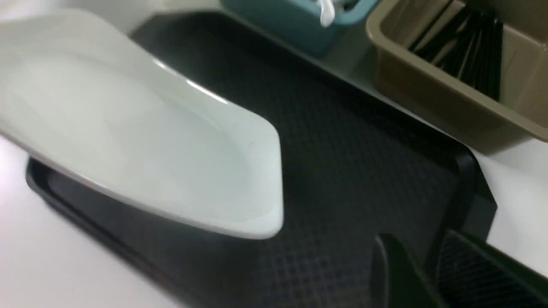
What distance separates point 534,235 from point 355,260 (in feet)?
0.681

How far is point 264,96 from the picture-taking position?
19.02 inches

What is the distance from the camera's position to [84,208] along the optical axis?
390mm

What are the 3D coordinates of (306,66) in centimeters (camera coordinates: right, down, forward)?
(3.2, -12.3, 50.1)

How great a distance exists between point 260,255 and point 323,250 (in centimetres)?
6.4

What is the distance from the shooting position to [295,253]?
0.387 m

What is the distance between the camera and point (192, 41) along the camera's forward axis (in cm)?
51.7

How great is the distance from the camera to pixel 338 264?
1.266 feet

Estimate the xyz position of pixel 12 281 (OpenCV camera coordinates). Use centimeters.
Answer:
(-24.3, 10.8, 35.0)

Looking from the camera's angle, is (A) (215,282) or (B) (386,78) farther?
(B) (386,78)

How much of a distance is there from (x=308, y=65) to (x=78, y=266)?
1.123ft

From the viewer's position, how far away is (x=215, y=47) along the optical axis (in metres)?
0.515

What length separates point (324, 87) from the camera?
500 millimetres

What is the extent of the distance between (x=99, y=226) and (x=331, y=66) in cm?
34.2

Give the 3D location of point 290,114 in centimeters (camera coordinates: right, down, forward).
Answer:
(1.1, -5.8, 47.4)

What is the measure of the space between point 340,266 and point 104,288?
22.1cm

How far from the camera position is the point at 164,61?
1.613ft

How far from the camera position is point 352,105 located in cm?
49.1

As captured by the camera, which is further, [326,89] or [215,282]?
[326,89]

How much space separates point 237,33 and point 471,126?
313 mm
